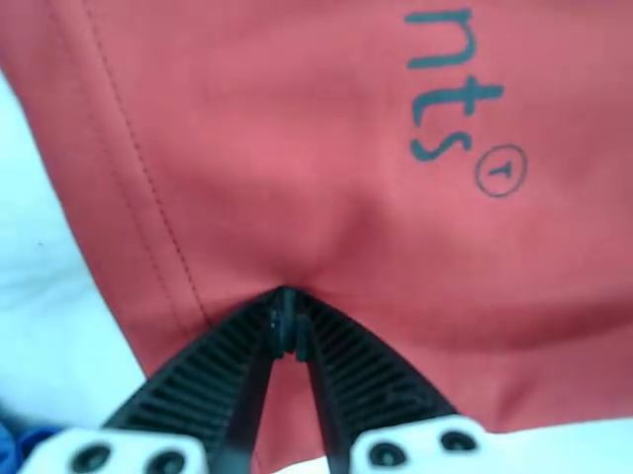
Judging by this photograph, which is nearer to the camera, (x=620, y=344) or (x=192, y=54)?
(x=192, y=54)

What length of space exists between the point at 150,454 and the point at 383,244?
80 millimetres

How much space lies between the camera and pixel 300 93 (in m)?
0.112

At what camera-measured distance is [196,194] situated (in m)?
0.113

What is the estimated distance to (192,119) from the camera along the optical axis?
0.354 ft

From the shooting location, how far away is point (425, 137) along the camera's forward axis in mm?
122

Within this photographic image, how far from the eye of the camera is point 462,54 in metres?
0.116

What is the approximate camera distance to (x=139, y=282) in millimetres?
120

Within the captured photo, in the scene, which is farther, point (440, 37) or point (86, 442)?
point (440, 37)

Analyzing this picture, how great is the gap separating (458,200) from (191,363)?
8.4 centimetres

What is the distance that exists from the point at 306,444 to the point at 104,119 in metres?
0.116

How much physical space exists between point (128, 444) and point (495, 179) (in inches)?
4.41

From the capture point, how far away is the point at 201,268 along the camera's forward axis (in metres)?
0.121

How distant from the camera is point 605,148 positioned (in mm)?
133

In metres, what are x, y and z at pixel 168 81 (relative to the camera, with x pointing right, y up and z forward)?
(-0.034, 0.036, 0.105)

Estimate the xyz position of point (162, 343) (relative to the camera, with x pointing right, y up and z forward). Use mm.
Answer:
(-44, -30, 127)

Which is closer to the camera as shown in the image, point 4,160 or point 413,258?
point 4,160

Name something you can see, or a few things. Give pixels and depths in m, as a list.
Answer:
- red shirt [326, 148]: 0.117 m
